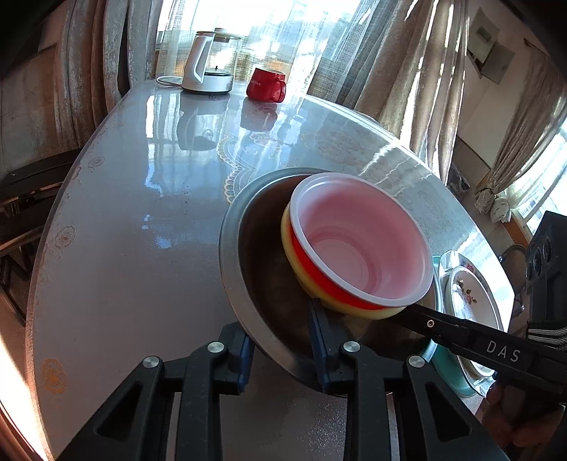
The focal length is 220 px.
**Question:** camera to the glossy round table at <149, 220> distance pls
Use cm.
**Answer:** 16.4 centimetres

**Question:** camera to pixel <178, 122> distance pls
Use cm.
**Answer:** 28.2 centimetres

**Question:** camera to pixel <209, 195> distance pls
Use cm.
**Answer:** 20.3 centimetres

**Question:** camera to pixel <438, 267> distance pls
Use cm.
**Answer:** 19.0 centimetres

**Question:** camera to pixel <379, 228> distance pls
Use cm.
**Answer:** 17.2 centimetres

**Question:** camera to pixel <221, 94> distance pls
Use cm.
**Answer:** 41.8 centimetres

